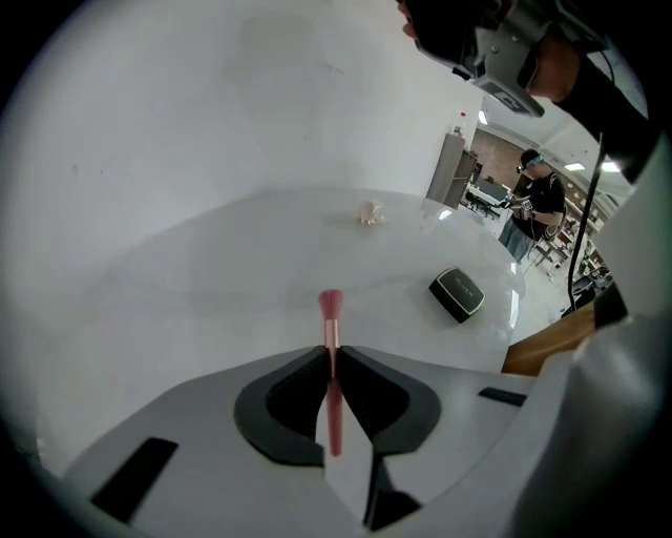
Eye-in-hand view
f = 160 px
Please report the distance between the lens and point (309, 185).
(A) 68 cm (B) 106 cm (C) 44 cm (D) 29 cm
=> C
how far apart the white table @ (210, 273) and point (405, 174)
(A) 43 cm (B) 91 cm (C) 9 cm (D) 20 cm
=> B
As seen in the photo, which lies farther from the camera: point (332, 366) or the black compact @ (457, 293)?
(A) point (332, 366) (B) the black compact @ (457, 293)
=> B
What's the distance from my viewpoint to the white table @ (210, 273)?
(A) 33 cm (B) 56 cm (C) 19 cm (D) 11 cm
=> C
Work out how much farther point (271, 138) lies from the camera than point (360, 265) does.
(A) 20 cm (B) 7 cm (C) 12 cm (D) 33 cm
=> B
